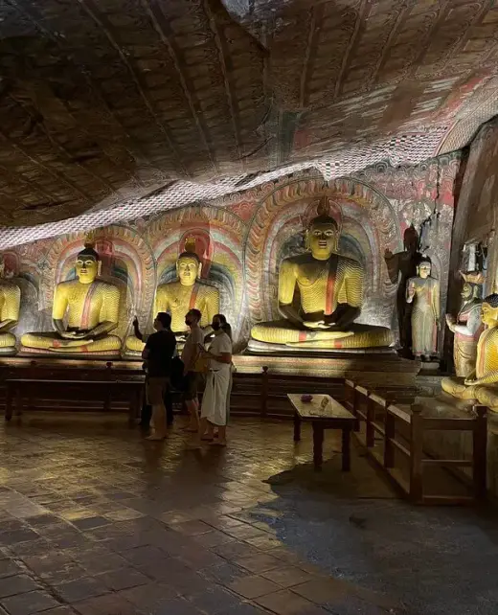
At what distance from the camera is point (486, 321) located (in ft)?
19.0

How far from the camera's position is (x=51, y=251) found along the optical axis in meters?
11.5

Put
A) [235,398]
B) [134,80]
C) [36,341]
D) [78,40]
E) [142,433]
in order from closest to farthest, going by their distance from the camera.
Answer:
[78,40] → [134,80] → [142,433] → [235,398] → [36,341]

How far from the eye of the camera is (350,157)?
9766 millimetres

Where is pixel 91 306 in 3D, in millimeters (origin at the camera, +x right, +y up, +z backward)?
(-2780, 25, -10852)

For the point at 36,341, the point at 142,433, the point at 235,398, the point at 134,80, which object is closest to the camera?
the point at 134,80

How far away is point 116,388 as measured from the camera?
7.43 m

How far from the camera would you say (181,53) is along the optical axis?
439cm

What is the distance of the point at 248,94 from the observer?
5.43 metres

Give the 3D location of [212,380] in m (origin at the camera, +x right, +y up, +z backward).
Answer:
(-0.35, -0.69, -5.78)

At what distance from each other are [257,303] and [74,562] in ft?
27.4

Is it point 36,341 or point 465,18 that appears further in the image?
point 36,341

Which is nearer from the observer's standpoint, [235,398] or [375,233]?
[235,398]

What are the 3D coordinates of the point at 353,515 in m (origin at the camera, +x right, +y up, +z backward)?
(0.66, -1.30, -3.84)

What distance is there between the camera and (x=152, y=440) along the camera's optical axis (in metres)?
6.11

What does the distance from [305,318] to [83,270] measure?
3.99m

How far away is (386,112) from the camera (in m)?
7.28

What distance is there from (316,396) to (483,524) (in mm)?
2622

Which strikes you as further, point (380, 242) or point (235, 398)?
point (380, 242)

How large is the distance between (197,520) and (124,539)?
52 centimetres

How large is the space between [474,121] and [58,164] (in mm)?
5879

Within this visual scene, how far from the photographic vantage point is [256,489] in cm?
438

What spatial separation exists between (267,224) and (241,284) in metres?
1.17
